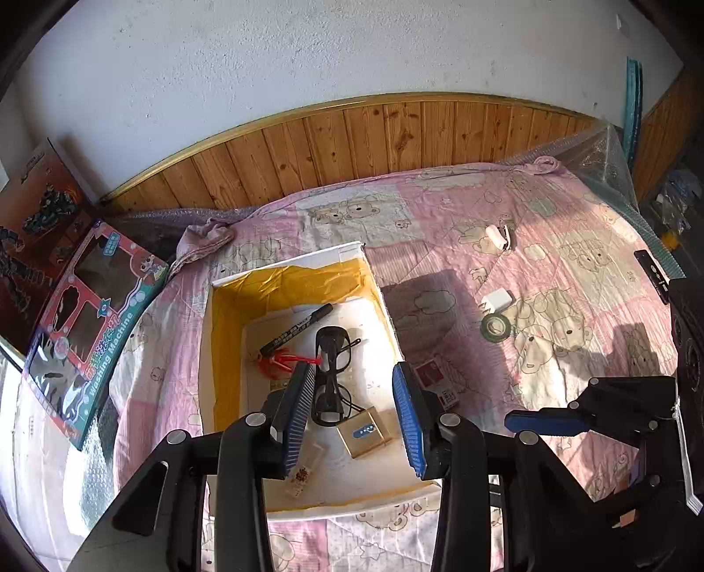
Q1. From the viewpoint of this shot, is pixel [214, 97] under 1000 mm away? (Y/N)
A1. Y

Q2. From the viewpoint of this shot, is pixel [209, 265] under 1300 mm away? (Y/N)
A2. Y

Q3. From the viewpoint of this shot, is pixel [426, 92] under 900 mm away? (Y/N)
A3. Y

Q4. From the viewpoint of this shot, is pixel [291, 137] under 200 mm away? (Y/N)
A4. N

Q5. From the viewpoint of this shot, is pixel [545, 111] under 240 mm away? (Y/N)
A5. N

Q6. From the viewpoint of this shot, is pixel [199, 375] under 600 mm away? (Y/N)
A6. Y

